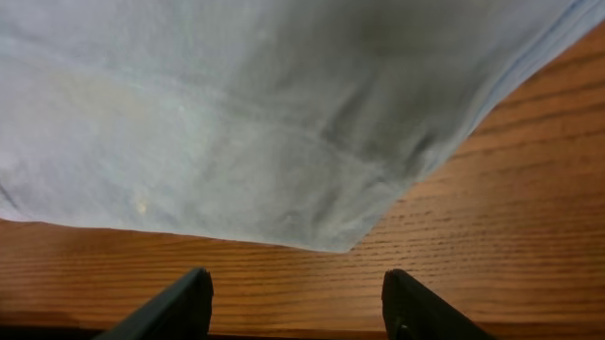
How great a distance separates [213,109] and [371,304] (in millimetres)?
139

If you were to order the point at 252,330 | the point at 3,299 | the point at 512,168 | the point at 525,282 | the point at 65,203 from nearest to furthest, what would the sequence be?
the point at 512,168, the point at 525,282, the point at 65,203, the point at 252,330, the point at 3,299

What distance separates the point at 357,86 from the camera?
122 millimetres

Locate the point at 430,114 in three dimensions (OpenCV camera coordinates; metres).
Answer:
(0.048, -0.021, 0.121)

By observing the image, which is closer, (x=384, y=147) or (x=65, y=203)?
(x=384, y=147)

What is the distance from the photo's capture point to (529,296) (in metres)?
0.159

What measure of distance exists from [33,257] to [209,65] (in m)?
0.219

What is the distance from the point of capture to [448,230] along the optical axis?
149 mm

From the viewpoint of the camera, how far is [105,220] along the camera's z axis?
0.177 m

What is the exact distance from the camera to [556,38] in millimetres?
102

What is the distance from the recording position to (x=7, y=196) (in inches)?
7.07

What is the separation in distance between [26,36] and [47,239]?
5.66 inches

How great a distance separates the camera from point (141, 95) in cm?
14.0

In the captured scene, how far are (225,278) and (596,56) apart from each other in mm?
202

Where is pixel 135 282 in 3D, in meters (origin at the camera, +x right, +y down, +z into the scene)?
(-0.117, 0.079, 0.220)

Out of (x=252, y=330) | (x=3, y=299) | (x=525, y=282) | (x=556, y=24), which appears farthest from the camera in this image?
(x=3, y=299)

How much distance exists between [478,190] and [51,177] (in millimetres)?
217

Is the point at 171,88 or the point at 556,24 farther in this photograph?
the point at 171,88

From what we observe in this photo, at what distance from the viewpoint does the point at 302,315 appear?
0.661 feet

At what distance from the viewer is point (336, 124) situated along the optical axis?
0.131 meters

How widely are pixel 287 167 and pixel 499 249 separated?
0.346 ft

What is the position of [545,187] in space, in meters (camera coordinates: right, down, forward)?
(0.098, 0.007, 0.129)
